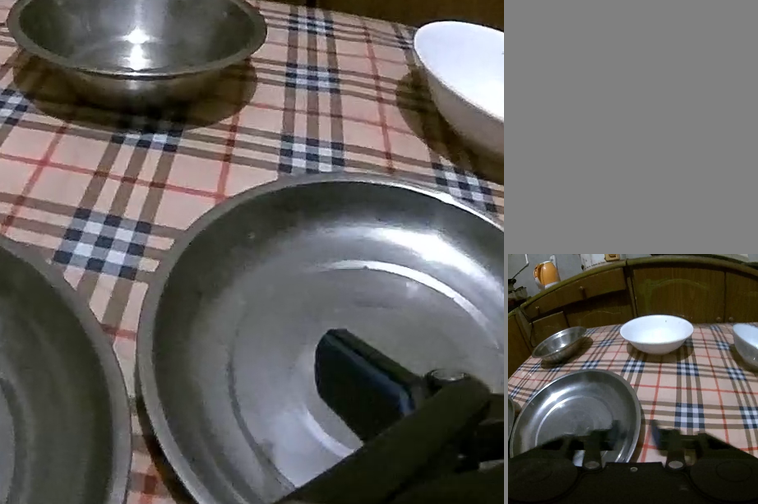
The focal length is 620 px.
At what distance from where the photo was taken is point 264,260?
0.976 feet

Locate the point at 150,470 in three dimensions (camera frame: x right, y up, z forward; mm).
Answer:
(-35, -82, 219)

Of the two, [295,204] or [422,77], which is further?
[422,77]

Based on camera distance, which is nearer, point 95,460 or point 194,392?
point 95,460

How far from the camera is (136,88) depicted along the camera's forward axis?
35.0 centimetres

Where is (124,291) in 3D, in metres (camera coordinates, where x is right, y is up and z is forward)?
(-0.058, -0.018, 0.277)

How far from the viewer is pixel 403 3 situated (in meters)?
0.67

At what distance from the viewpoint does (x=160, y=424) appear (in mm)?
206

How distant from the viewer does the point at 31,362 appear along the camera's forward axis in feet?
0.75

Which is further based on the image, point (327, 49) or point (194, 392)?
point (327, 49)

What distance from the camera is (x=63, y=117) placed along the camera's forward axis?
36.3 centimetres

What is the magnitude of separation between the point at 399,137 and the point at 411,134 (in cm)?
1.1

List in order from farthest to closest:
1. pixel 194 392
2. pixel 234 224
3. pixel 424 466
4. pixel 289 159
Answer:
pixel 289 159, pixel 234 224, pixel 194 392, pixel 424 466

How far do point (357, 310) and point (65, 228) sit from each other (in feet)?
0.49

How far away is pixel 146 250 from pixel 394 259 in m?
0.13

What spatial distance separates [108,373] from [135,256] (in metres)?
0.09

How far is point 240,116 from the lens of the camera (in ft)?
1.29

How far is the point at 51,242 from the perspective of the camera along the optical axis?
0.947ft

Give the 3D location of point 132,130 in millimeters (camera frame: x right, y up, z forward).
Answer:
(-72, 74, 365)

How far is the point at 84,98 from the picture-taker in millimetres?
379

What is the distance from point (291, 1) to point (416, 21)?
15.4 centimetres

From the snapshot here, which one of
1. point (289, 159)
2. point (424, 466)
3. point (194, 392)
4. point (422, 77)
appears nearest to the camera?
point (424, 466)

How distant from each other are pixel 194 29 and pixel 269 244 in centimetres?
20.0
